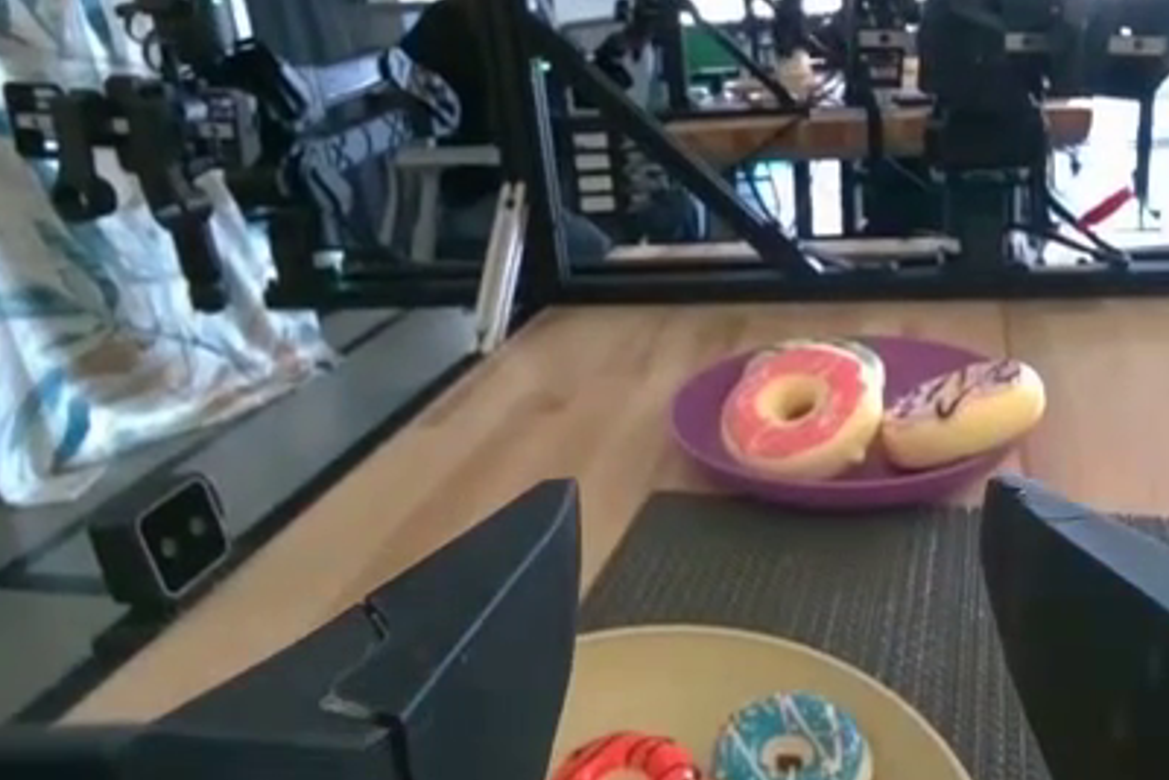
Prompt: Would you say the larger donut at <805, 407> is closer to the viewer than the yellow plate at <661, 676>, or farther from the viewer?
Response: farther

Prompt: Is the larger donut narrow enough to be grasped by fingers that can open only to 11 centimeters?
Response: Yep.

Prompt: Toward the larger donut, does the yellow plate at <661, 676> need to move up or down in the image?
Response: up

